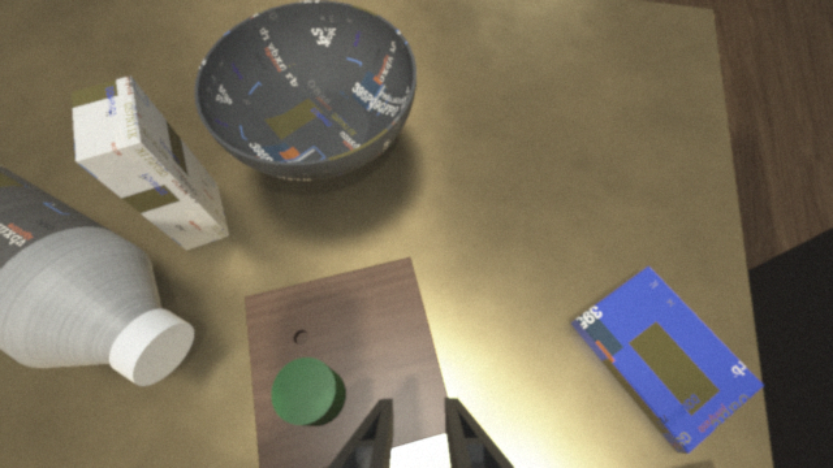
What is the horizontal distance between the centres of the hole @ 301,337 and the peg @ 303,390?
approx. 1 in
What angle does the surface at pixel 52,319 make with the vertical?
approx. 53°
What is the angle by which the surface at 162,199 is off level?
approx. 90°
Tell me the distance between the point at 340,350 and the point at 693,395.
approx. 7 in
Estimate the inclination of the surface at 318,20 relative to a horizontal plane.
approx. 77°
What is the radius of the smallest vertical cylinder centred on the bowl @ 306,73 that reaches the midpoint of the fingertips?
approx. 7 in
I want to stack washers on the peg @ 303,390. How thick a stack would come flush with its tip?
approx. 1 in
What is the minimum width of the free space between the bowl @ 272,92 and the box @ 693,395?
approx. 5 in
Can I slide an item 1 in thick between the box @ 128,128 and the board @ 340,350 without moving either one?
yes
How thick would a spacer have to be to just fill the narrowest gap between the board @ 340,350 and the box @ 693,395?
approx. 3 in
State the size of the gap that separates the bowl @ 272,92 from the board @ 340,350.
approx. 2 in
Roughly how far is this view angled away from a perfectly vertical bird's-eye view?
approx. 25°
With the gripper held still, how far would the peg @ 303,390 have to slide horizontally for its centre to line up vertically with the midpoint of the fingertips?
approx. 2 in
